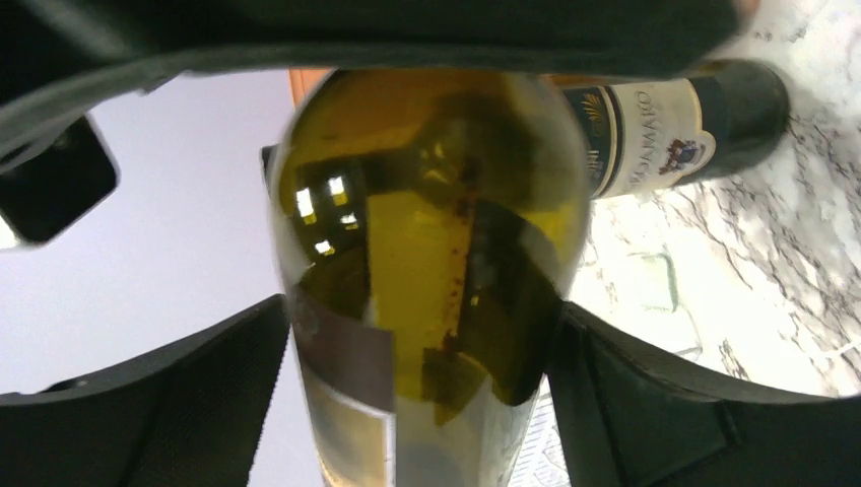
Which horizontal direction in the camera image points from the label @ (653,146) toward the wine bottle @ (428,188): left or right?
Left
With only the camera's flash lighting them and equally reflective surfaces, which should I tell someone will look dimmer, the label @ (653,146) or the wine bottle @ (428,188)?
The label
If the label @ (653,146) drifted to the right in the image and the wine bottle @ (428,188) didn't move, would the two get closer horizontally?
No
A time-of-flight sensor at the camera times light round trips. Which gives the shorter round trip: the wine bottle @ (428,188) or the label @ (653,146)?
The wine bottle
